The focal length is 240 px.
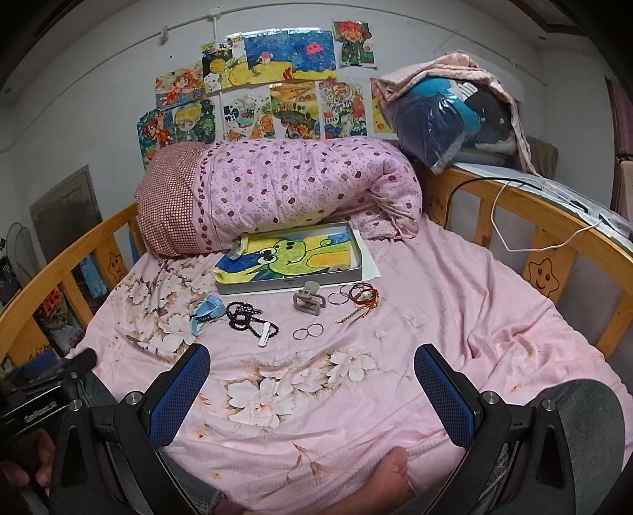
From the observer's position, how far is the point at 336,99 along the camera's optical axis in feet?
3.635

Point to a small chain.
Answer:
(350, 317)

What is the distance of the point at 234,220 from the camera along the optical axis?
66.2 cm

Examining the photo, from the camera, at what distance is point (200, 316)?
0.469 meters

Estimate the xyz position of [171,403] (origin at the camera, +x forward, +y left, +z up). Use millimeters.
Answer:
(67, 50, -45)

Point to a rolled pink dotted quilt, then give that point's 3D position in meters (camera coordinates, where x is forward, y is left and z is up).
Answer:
(285, 190), at (0.648, 0.076, 0.237)

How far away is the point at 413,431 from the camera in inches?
9.07

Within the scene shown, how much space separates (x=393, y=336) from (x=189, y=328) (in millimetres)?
400

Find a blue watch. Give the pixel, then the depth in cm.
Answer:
[206, 311], 48.2 cm

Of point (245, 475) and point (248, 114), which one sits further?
point (248, 114)

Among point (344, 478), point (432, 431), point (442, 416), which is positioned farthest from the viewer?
point (432, 431)

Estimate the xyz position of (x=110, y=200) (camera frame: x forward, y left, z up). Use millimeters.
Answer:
(1118, 1312, 492)

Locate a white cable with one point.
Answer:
[524,250]

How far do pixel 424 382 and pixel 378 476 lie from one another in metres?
0.182

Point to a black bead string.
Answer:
(243, 315)

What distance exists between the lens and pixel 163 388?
0.226ft

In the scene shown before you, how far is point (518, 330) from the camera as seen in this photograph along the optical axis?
0.973 feet

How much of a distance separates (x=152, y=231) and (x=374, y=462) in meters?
0.822

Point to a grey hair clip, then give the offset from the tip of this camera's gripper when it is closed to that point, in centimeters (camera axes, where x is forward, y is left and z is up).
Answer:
(307, 302), offset (34.1, 1.0, -1.5)

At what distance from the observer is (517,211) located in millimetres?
387

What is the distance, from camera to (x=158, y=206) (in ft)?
2.125

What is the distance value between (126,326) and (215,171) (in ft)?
1.715

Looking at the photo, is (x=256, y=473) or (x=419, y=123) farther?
(x=419, y=123)
